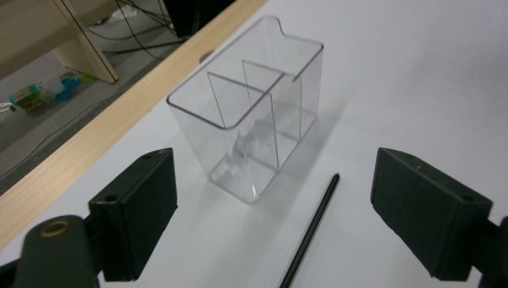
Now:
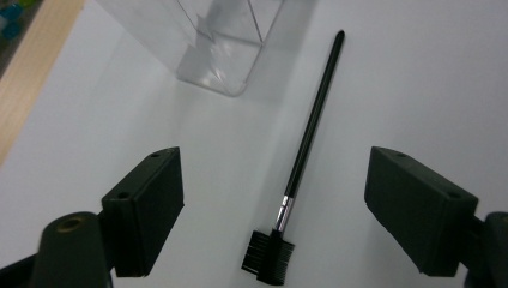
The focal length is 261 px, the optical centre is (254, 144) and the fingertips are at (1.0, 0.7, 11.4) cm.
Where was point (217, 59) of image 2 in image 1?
[243, 172]
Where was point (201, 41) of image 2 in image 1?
[235, 156]
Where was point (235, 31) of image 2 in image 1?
[260, 156]
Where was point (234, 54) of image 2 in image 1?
[256, 172]
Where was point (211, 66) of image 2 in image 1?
[237, 176]
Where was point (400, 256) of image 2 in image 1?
out of view
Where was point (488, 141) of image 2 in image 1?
out of view
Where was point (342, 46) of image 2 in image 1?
[337, 184]
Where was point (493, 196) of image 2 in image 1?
out of view
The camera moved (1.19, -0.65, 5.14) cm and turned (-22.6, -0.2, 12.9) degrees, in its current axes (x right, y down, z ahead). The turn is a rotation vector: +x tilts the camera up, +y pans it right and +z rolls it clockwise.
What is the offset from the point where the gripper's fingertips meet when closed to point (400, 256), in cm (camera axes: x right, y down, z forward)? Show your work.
Same point in image 1: out of view, so can't triangulate
Depth ≈ 13.6 cm
Right of the camera = (x - centre x) · depth / focal length = (400 - 254) · 13.6 / 261 = 7.6 cm
Down from the camera = (y - centre y) · depth / focal length = (256 - 144) · 13.6 / 261 = 5.8 cm
Offset = (right, down, depth) - fingertips = (7.6, 5.8, 13.6) - (1.0, 0.7, 11.4) = (6.6, 5.1, 2.2) cm
Between the fingers? no
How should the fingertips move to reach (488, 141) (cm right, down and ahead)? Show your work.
Same point in image 1: out of view, so can't triangulate
Depth ≈ 14.0 cm
Right of the camera ≈ 12.7 cm
Down from the camera ≈ -0.2 cm
Offset = (right, down, depth) - fingertips = (12.7, -0.2, 14.0) - (1.0, 0.7, 11.4) = (11.7, -0.9, 2.6) cm
Between the fingers? no
